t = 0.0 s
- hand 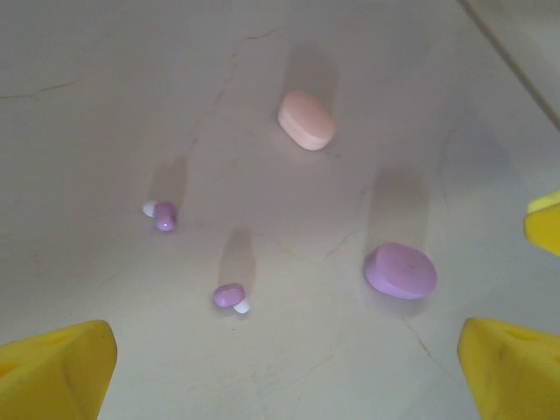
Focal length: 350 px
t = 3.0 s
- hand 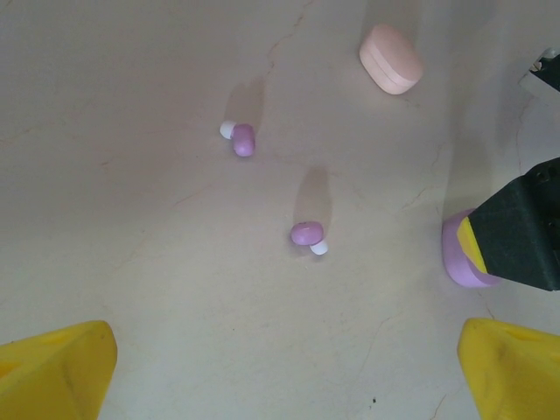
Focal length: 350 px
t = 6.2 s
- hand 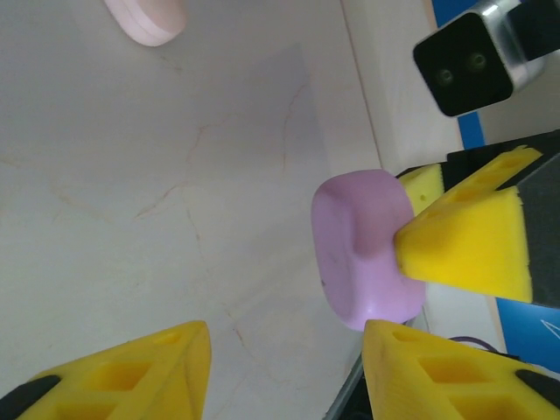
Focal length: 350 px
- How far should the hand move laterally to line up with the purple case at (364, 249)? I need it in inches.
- Something like 1.0 inches right.
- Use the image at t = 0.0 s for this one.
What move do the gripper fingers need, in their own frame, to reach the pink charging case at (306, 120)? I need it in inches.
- To get to the pink charging case at (306, 120): 0.8 inches right, 0.3 inches up and 9.9 inches forward.
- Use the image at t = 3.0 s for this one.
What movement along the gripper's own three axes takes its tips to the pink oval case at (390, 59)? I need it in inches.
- Should be 3.4 inches right, 2.4 inches up and 9.4 inches forward.
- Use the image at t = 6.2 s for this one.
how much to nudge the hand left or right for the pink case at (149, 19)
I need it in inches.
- For the pink case at (149, 19): 3.0 inches left.
